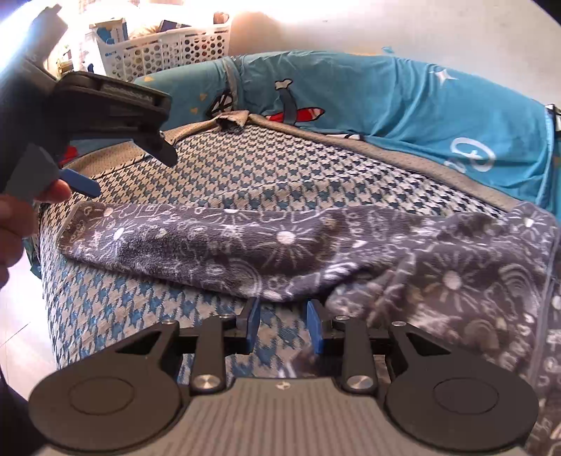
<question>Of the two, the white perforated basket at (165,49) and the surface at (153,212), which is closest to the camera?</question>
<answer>the surface at (153,212)</answer>
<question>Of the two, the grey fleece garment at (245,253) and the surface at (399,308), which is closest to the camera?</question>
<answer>the surface at (399,308)</answer>
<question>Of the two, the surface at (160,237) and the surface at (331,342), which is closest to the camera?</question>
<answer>the surface at (331,342)</answer>
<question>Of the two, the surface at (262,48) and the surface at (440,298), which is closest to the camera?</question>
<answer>the surface at (440,298)</answer>
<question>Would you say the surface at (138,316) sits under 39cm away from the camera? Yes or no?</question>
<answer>yes</answer>
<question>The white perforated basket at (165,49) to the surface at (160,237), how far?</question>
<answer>56.8cm</answer>
